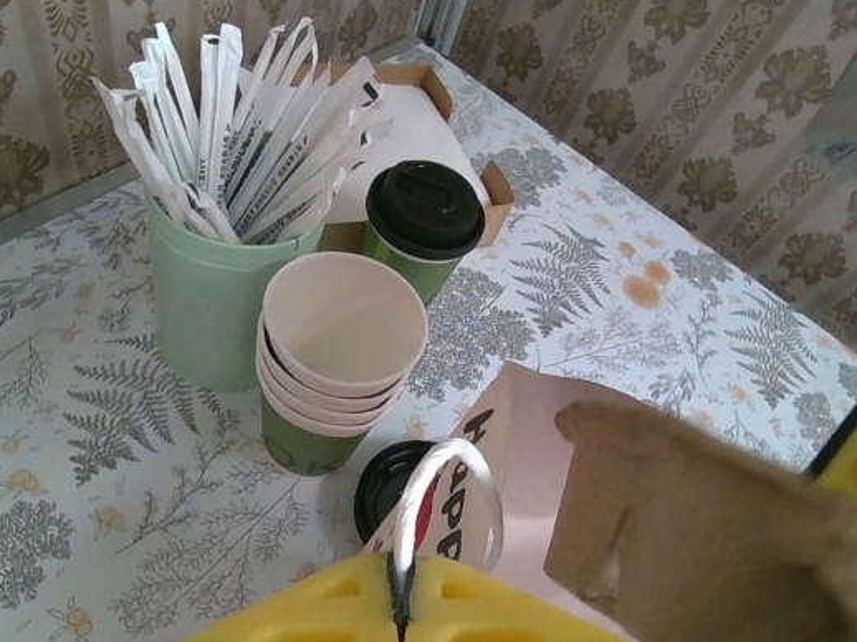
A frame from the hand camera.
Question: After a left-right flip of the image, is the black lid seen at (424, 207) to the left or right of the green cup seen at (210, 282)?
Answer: left

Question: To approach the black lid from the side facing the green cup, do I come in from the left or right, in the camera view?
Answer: left

